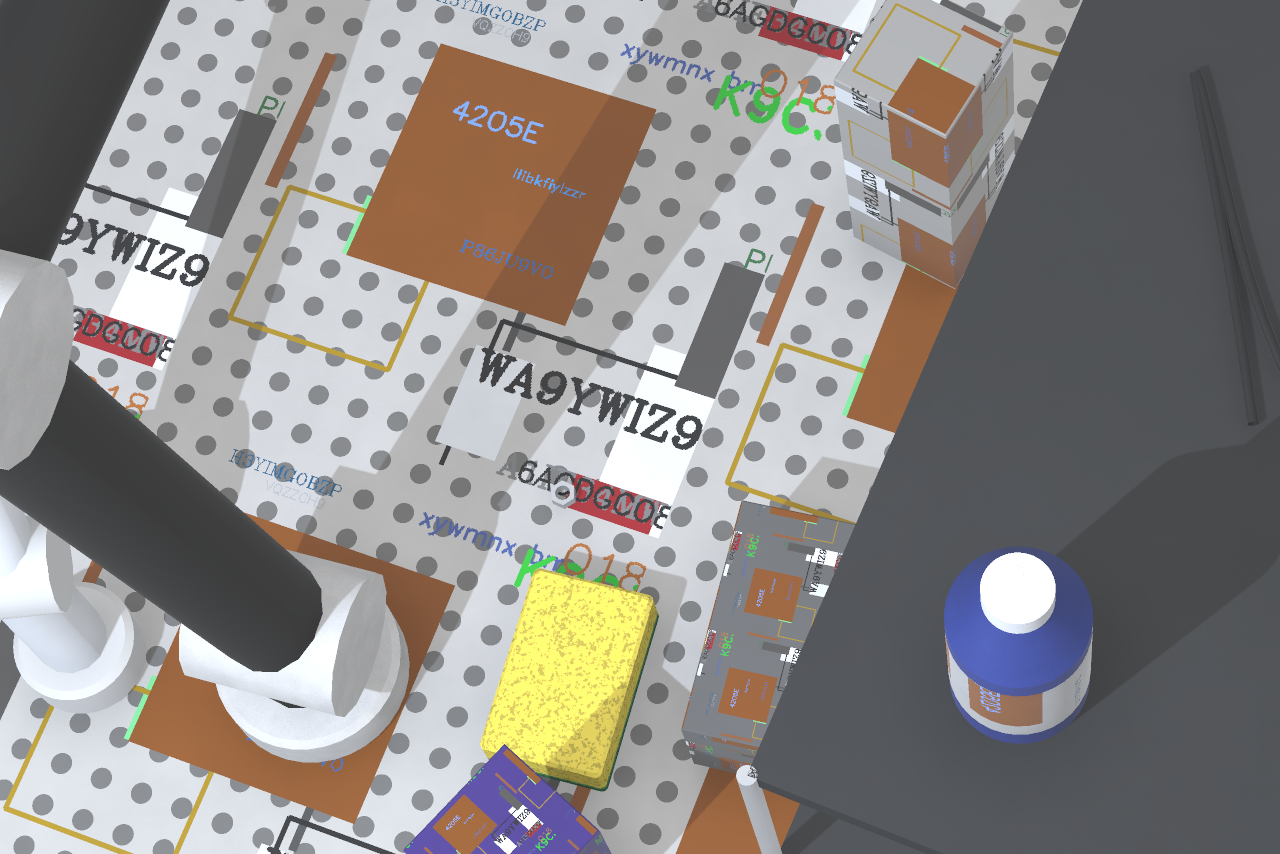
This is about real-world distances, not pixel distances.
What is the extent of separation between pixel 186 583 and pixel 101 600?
320 mm

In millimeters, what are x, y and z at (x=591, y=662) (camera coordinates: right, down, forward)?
(-26, 127, 1782)

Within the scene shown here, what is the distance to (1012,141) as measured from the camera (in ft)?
5.964

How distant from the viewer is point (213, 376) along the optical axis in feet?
6.240

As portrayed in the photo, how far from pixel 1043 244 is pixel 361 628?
0.444 metres

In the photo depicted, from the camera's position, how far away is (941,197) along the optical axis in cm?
175.9

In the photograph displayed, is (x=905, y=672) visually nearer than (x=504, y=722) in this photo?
Yes

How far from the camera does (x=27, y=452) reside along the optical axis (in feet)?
4.057

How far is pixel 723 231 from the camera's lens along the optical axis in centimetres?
189.8

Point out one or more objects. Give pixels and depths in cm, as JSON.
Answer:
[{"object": "box", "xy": [758, 628], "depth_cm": 173.8}]

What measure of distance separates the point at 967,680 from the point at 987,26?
46.0 centimetres

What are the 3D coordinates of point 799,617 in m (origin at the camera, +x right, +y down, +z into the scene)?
(0.084, 0.100, 1.738)

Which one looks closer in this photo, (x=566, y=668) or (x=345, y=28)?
(x=566, y=668)

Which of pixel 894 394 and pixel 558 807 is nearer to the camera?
pixel 558 807

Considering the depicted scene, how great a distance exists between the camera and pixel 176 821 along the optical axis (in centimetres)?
181.0

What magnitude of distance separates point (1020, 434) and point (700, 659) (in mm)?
320

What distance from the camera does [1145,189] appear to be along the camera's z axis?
1508 millimetres

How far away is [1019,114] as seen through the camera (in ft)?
6.244
